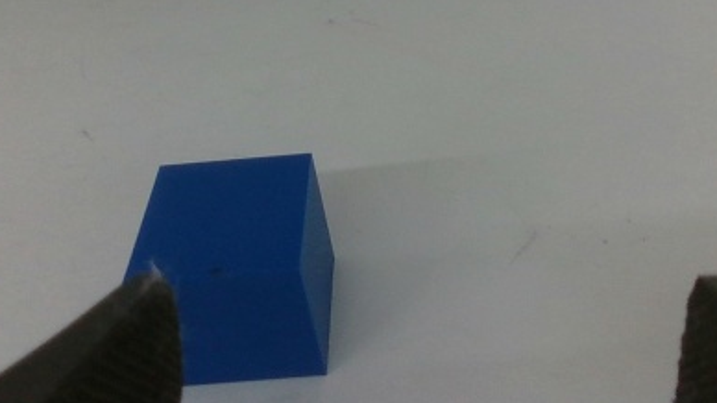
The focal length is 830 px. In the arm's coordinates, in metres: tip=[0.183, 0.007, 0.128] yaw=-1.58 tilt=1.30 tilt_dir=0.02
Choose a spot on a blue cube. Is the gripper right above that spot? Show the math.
Blue cube: pixel (235, 265)
Spot straight below the gripper: below the picture
Offset right in the picture ≈ -0.058 m
Offset up in the picture ≈ 0.090 m
Picture right, in the arm's axes = (cos(yaw), sin(yaw)) = (cos(-1.58), sin(-1.58)) = (-0.009, -1.000)
Picture up, in the arm's axes = (-sin(yaw), cos(yaw)) = (1.000, -0.009)
Move = offset right · picture right + offset up · picture up = -0.058 · (-0.009, -1.000) + 0.090 · (1.000, -0.009) = (0.091, 0.057) m
Goal = tip + move = (0.183, 0.007) + (0.091, 0.057) = (0.274, 0.064) m
Distance to move = √(0.091² + 0.057²) = 0.107 m
Lined up (within 0.02 m)? 0.107 ≥ 0.02, so no
